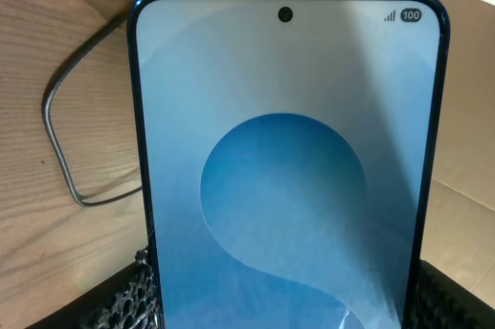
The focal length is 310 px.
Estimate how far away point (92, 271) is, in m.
0.398
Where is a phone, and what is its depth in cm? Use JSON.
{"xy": [288, 81], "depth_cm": 7.7}
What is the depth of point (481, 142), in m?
0.720
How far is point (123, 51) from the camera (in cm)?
26.9
